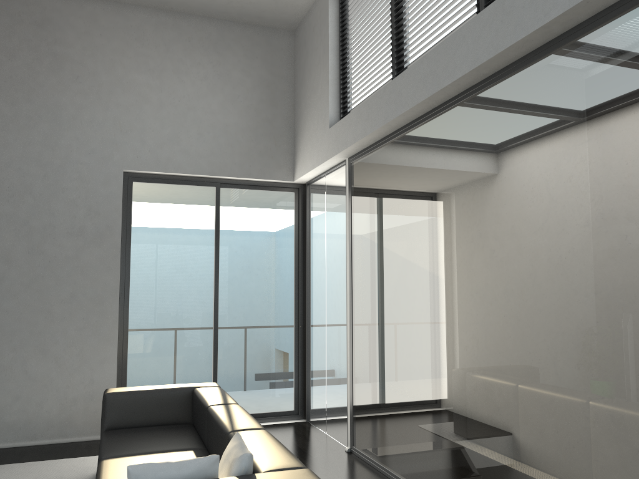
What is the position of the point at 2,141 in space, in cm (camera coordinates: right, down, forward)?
(-308, -95, 538)

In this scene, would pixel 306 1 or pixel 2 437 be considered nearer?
pixel 2 437

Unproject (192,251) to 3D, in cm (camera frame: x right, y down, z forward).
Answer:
(-138, 13, 601)

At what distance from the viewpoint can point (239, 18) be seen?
6.22 meters

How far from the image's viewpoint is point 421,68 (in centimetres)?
370

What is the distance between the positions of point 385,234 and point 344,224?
903 millimetres

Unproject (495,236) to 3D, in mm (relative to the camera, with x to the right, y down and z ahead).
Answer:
(1006, -16, 3160)

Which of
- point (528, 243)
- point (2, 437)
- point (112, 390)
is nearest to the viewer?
point (528, 243)

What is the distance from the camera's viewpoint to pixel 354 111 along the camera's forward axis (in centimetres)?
476

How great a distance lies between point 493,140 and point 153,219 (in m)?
3.88

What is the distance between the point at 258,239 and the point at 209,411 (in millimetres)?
2843

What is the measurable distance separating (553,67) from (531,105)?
0.22m

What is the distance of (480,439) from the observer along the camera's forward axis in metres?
3.24

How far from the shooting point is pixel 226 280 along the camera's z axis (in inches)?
241

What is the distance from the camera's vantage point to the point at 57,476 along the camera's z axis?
4312mm

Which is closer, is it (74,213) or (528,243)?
(528,243)

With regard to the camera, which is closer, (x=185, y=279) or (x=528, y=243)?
(x=528, y=243)

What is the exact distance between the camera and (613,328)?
2395 mm

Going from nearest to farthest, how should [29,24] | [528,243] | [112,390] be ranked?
[528,243], [112,390], [29,24]

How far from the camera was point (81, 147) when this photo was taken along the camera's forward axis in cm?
562

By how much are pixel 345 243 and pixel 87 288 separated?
261 cm

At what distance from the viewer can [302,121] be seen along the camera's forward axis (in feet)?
20.1

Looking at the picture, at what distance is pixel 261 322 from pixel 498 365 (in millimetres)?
3536
